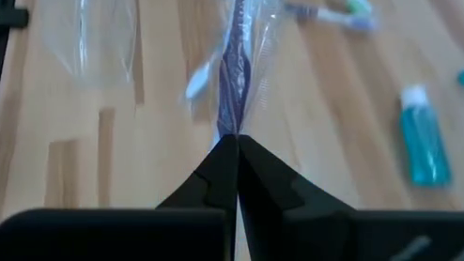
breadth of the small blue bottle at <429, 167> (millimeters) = 31
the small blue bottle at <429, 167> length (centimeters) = 9.4
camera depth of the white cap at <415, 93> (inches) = 11.4
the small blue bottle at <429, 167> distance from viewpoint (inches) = 10.2
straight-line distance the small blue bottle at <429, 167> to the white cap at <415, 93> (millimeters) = 71
